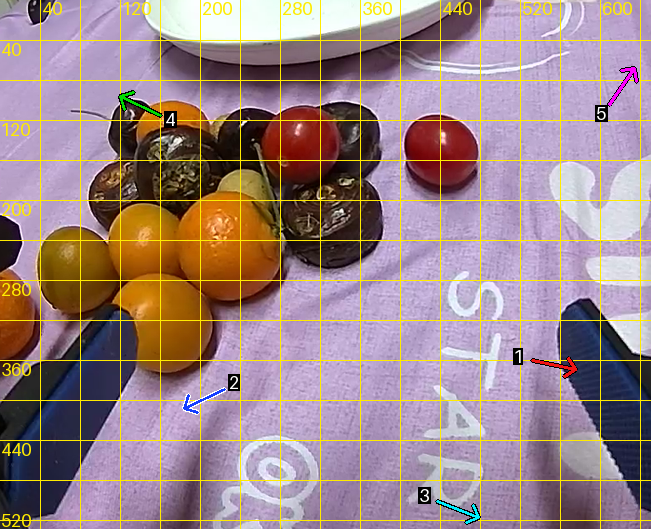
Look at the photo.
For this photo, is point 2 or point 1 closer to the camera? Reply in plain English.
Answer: point 1
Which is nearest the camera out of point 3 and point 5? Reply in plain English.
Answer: Point 3 is in front.
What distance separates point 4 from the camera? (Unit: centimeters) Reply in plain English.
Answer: Somewhere near 30.8 centimeters.
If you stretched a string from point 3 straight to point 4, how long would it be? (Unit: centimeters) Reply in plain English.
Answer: Close to 31.2 centimeters.
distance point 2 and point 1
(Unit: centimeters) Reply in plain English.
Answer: Around 13.0 centimeters, point to point.
